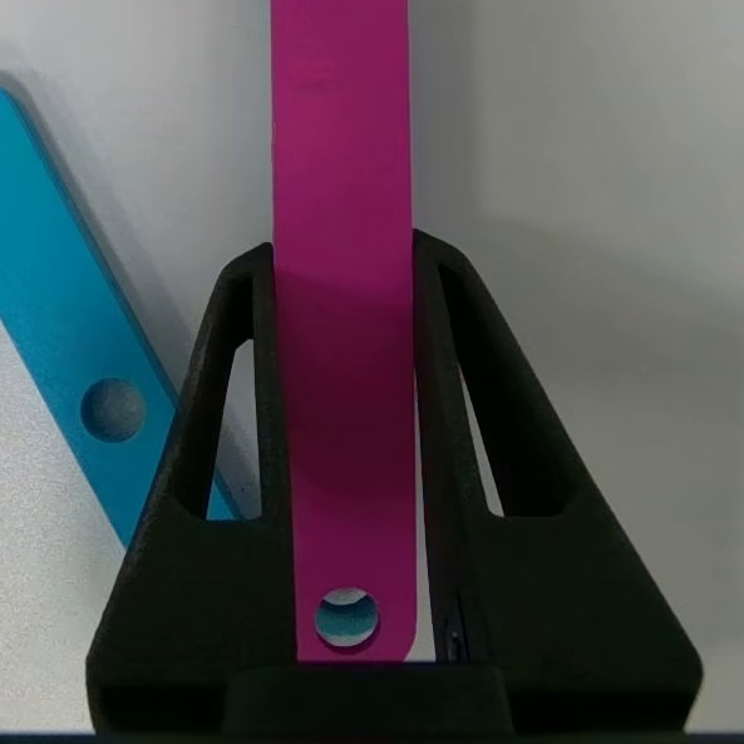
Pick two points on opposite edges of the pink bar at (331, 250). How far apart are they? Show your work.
Physical span ≈ 1.9 cm
Endpoints: (275, 251), (412, 249)
Span in the image = √((412 - 275)² + (251 - 249)²) = 137 px
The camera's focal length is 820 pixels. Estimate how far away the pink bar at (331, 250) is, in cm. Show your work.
Distance from the camera = focal length · physical span / span in the image = 820 · 1.9 / 137 = 11.4 cm
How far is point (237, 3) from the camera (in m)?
0.132
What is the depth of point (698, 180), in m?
0.127
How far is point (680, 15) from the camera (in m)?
0.127
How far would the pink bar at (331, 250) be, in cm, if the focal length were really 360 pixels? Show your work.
Distance from the camera = focal length · physical span / span in the image = 360 · 1.9 / 137 = 5.0 cm
